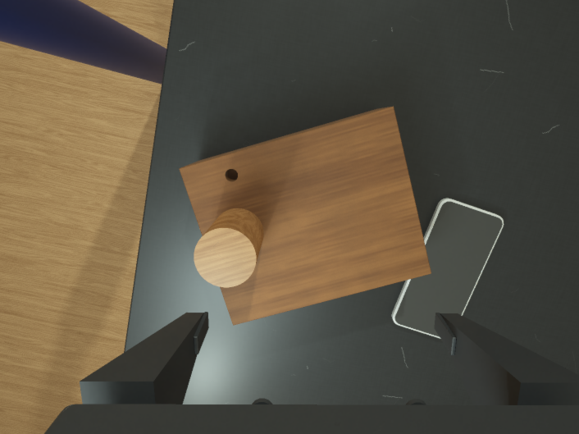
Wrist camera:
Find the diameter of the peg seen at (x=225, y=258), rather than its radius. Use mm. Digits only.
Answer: 44
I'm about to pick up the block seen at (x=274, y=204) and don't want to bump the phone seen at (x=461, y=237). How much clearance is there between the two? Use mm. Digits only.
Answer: 7
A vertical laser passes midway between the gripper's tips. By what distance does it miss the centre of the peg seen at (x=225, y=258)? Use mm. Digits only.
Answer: 65
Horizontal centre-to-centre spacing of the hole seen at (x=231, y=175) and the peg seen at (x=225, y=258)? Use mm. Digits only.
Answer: 50
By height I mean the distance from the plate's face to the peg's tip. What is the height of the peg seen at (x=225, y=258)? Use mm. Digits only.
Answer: 67
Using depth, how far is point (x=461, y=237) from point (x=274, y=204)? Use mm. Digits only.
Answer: 202
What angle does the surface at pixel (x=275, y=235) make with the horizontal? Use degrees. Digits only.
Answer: 0
